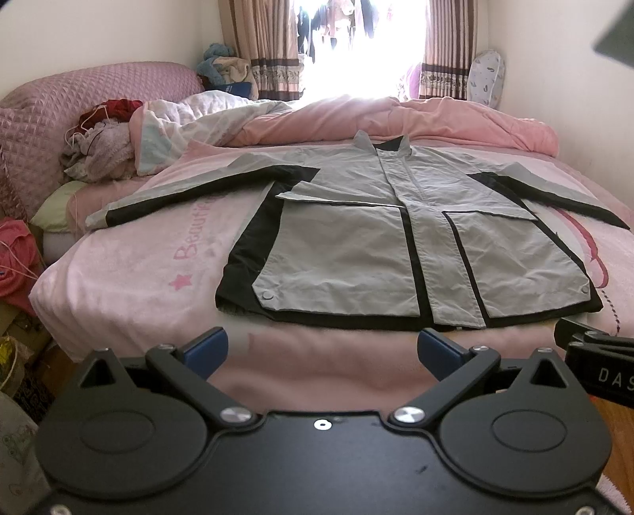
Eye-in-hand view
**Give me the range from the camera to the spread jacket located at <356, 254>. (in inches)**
The depth is 14.7 inches.

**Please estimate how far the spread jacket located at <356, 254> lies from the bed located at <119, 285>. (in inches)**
Around 13.8 inches, point to point.

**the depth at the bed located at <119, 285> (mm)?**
Maybe 359 millimeters.

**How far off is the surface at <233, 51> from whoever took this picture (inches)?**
It's about 89.7 inches away.

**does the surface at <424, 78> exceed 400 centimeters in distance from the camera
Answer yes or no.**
No.

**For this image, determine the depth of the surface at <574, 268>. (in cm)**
Around 29.3 centimeters.

